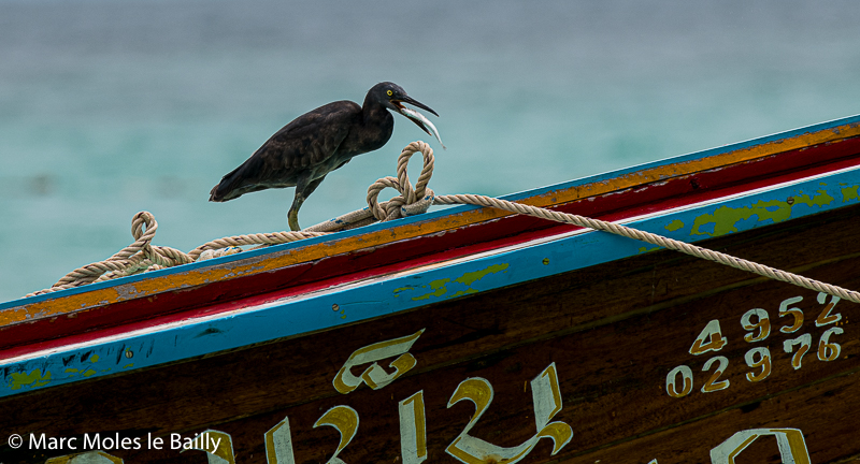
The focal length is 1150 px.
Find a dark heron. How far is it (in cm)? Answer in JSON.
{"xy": [320, 146], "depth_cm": 250.1}
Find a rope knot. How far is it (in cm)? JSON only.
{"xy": [404, 187], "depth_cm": 202.7}
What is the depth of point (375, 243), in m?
1.918
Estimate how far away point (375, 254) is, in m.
1.910
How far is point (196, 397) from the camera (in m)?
1.787
